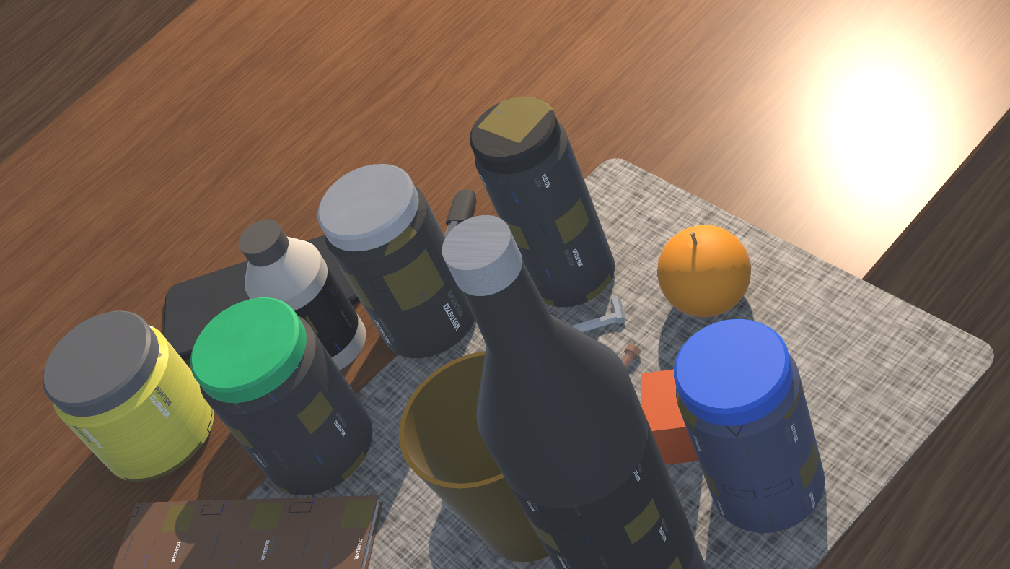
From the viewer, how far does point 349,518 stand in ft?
2.846

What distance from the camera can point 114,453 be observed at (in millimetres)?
921

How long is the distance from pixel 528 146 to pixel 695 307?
5.86 inches

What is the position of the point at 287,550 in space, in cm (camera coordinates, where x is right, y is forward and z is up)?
(-13.7, 86.6, -16.8)

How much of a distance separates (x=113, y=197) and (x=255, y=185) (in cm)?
13.8

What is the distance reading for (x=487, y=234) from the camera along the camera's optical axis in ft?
1.872

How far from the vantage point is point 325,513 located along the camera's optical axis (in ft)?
2.874

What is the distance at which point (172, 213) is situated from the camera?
1136mm

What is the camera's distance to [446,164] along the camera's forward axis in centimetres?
107.0

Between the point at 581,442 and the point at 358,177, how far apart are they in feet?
1.071

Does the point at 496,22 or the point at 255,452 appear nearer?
the point at 255,452

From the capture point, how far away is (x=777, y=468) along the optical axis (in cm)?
73.0

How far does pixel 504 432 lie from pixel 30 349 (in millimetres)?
586

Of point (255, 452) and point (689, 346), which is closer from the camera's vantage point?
point (689, 346)

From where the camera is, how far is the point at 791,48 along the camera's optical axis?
1035mm

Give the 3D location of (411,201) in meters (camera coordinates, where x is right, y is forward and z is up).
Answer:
(-0.059, 0.863, 0.052)

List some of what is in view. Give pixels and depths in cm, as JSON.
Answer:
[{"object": "jar", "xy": [281, 396], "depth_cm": 82.4}]

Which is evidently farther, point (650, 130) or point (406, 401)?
point (650, 130)
